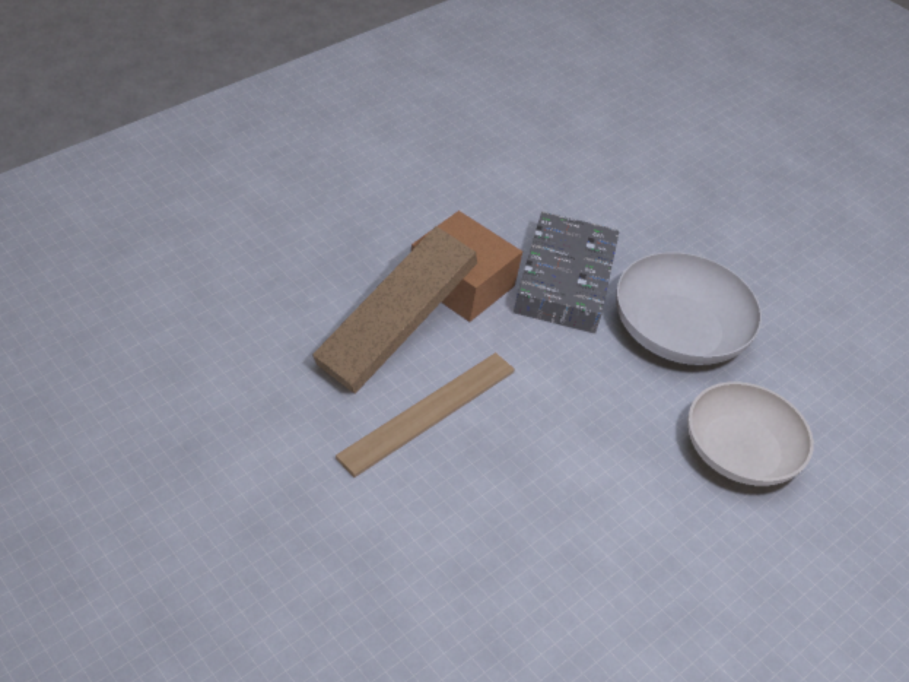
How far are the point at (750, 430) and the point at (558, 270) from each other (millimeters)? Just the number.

266

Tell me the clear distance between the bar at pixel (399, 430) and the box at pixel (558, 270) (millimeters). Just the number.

68

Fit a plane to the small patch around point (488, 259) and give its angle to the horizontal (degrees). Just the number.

0

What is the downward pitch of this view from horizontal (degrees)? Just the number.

48

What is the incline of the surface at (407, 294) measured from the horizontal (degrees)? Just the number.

19

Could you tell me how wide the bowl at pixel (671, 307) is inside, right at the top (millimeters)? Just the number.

152

